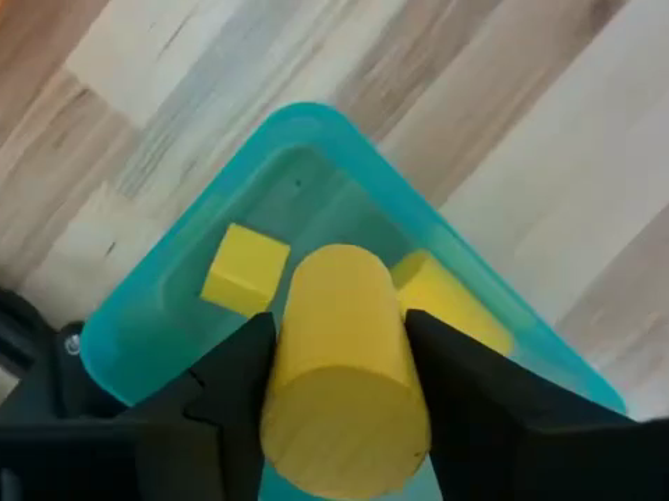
- From the camera's point of view, which is nearer: point (331, 419) or point (127, 270)?
1) point (127, 270)
2) point (331, 419)
- 2
- Is point (548, 370) more in the foreground than point (78, 124)?
1) Yes
2) No
- 2
- What is the distance between point (127, 270) and point (78, 124), measured point to point?
1) 3in
2) 2in
- 1
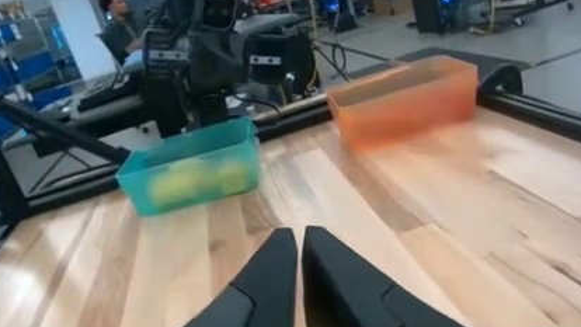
- From the camera's point of view, which is nearer: point (576, 90) or point (531, 56)?
1) point (531, 56)
2) point (576, 90)
- 2
- Is point (263, 54) more in the foreground than point (141, 70)?
1) Yes
2) No
- 1
- What is the distance between point (521, 24) and point (72, 49), measured point to point?
1) 73in
2) 159in
- 2
